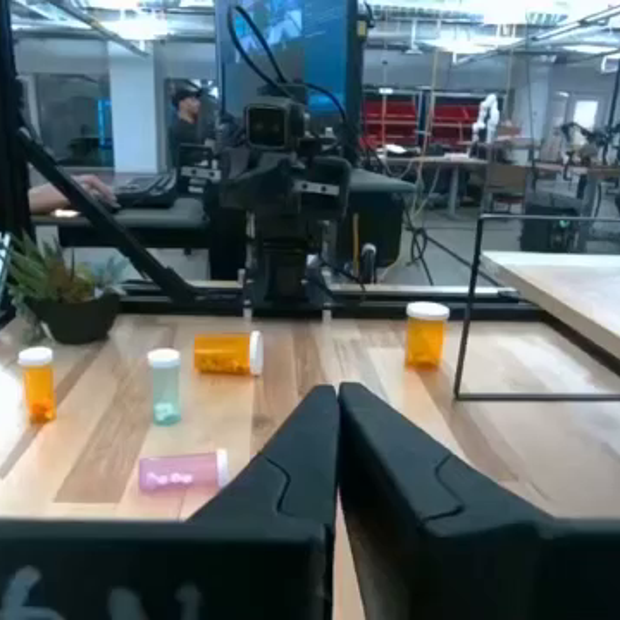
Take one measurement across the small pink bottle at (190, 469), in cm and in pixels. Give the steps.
Real size ≈ 7.0 cm
Edges: (138, 474), (229, 467)
Size in pixels = √((229 − 138)² + (474 − 467)²) = 91 px
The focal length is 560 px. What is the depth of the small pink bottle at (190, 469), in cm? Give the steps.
Distance = focal length × real size ÷ size in pixels = 560 × 7.0 ÷ 91 = 43.1 cm
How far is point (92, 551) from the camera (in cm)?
3.4
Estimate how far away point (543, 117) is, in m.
4.169
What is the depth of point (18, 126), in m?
0.689
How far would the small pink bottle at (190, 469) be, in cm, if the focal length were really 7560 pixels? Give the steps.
Distance = focal length × real size ÷ size in pixels = 7560 × 7.0 ÷ 91 = 581.5 cm
